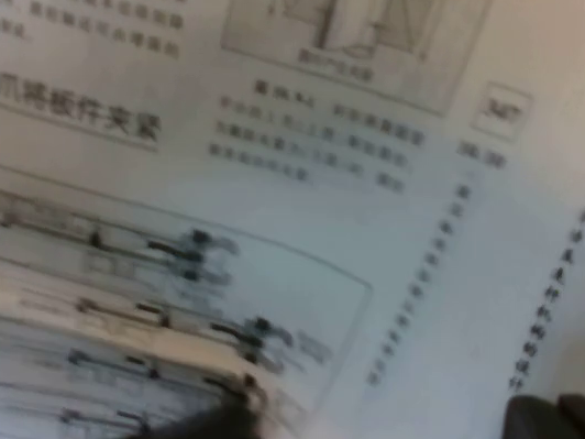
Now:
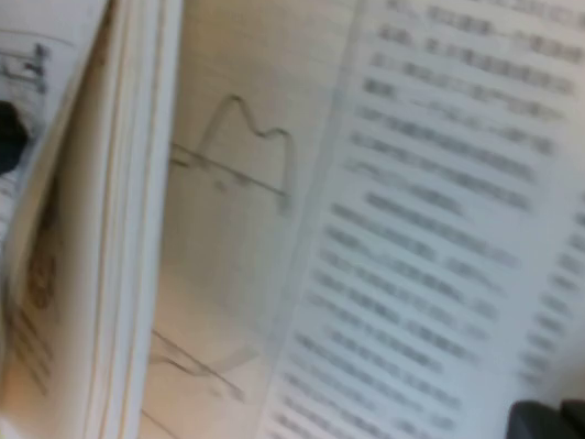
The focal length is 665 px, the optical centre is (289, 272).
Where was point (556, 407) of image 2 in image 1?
on the gripper
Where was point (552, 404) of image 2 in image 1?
on the gripper
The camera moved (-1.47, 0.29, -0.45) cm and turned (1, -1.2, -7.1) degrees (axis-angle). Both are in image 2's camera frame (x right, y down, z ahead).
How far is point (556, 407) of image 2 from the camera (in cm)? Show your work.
Same point in image 1: it moves with the camera, so can't triangulate
Estimated depth ~ 11.8 cm
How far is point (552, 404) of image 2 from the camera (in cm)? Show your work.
Same point in image 1: it moves with the camera, so can't triangulate
Estimated depth ~ 11.9 cm
